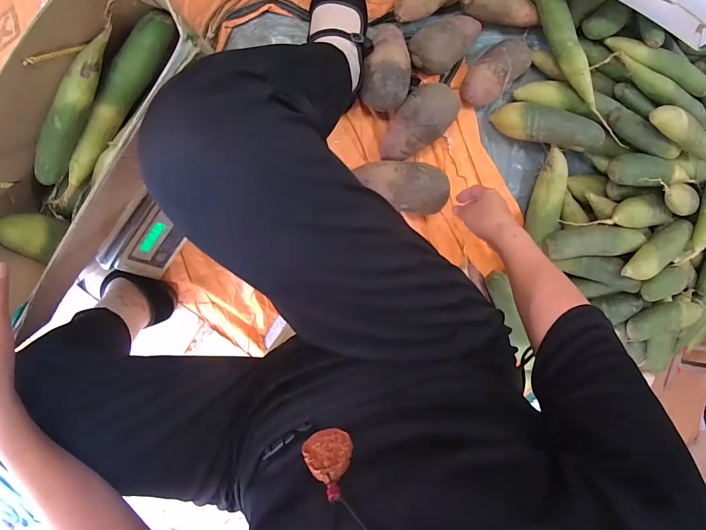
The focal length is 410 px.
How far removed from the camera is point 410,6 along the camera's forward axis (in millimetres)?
528

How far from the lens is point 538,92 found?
60.4cm

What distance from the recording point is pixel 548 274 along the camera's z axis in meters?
0.397

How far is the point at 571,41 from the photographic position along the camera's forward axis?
52.8cm

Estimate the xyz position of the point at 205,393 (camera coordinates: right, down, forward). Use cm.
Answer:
(-15.3, 12.8, 38.5)

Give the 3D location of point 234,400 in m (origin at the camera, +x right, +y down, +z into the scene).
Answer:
(-0.122, 0.135, 0.388)

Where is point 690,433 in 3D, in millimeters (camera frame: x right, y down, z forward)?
(1241, 605, 1023)

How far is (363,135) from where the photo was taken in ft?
2.090

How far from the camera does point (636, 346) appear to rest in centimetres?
73.8

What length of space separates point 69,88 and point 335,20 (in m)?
0.374

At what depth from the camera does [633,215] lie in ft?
1.916

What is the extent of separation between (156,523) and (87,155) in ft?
3.021

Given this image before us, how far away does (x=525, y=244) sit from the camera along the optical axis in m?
0.433

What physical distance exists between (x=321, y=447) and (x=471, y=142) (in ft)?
1.858

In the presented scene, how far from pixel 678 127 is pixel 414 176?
46.1cm

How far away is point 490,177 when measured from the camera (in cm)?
66.7

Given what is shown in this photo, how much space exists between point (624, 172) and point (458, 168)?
289 millimetres
